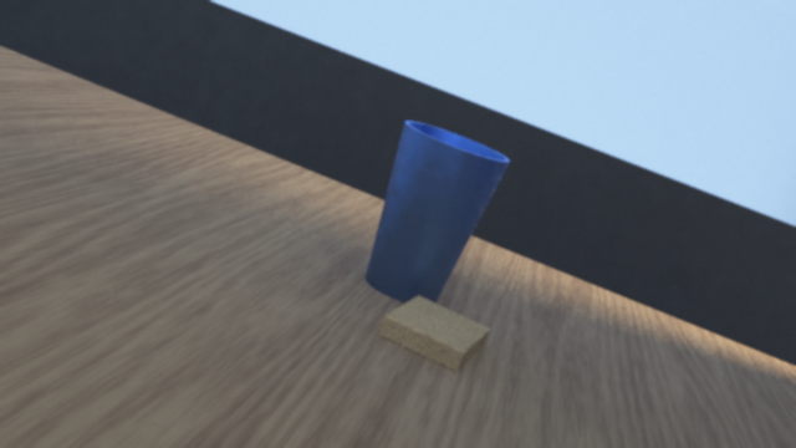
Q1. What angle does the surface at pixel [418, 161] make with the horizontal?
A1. 84 degrees

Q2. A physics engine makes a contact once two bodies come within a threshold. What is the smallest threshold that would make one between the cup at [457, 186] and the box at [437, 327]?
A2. 1.5 cm

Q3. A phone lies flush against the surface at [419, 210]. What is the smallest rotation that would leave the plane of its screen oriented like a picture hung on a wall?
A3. 6 degrees

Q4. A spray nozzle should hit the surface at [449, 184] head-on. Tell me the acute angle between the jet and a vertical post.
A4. 84 degrees

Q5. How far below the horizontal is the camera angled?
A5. 12 degrees

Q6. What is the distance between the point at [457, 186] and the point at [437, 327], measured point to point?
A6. 9.9 cm

